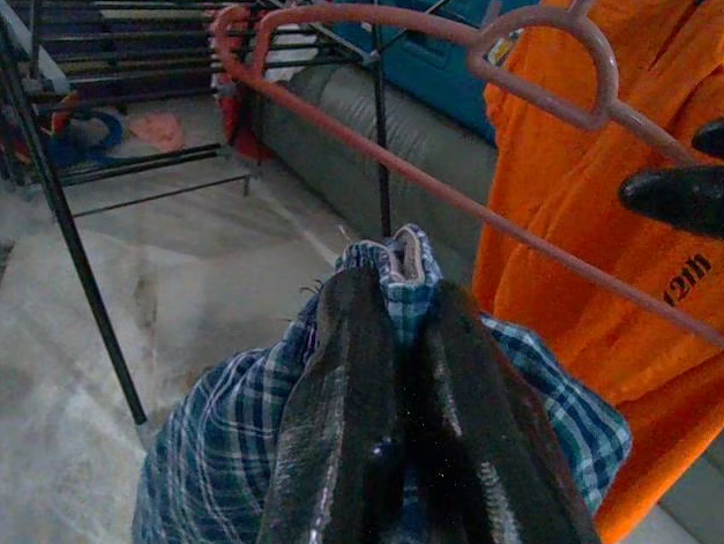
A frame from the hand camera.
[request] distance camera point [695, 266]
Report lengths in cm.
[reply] 32.7 cm
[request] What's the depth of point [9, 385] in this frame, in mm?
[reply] 790 mm
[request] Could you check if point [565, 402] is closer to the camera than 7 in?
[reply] yep
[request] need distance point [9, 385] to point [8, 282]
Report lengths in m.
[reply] 0.249 m
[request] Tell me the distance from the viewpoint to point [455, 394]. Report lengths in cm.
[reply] 6.2 cm
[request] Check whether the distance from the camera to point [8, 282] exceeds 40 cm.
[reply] yep
